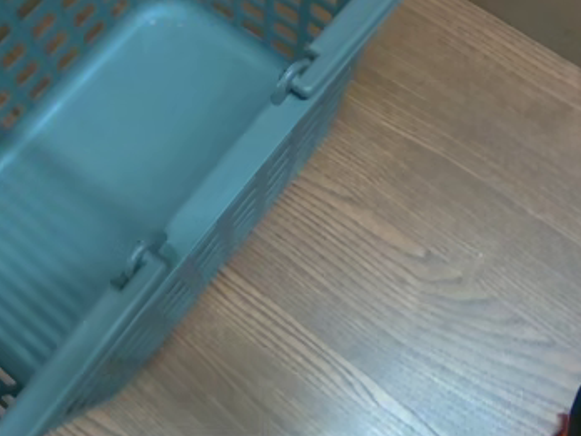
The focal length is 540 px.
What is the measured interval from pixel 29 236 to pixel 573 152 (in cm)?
51.4

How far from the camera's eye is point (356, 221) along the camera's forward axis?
0.501 m

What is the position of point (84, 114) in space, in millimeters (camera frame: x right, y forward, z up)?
(-200, 518, 100)

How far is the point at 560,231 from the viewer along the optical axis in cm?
50.1

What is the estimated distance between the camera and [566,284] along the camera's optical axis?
1.594 feet

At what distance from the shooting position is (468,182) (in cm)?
51.4

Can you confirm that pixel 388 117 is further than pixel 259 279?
Yes

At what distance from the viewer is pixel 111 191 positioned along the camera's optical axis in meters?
0.496

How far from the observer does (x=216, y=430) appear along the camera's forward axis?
44.8 centimetres

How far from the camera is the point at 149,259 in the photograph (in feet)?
0.705

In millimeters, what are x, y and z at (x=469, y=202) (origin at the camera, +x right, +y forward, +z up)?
(166, 508, 14)

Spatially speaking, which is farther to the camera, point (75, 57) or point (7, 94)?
point (75, 57)

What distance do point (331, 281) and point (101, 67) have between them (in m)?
0.308

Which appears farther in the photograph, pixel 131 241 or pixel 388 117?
pixel 388 117

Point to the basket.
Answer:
(70, 171)

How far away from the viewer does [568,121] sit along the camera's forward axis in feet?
1.752

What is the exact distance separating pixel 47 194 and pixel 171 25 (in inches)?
8.22

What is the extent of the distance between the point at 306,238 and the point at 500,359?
0.197 metres
